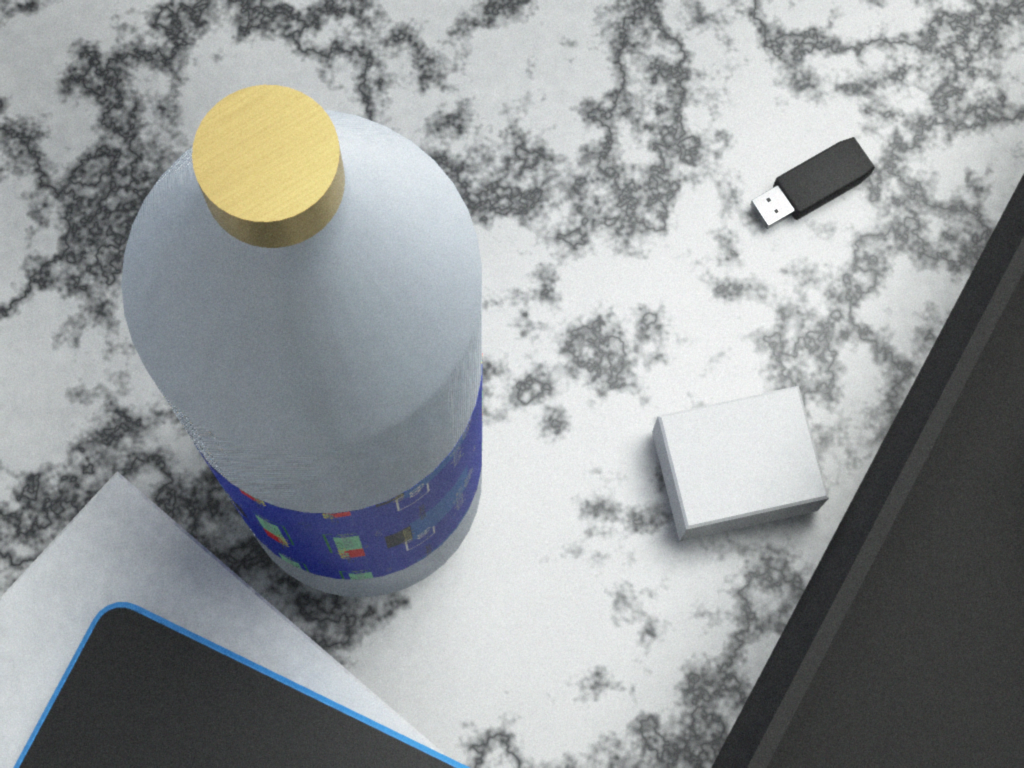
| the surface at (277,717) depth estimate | 584 millimetres |
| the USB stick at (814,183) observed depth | 701 millimetres |
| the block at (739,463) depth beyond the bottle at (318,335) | 240 millimetres |
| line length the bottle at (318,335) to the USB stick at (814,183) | 333 millimetres |
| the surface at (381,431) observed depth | 444 millimetres |
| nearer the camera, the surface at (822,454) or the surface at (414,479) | The surface at (414,479) |
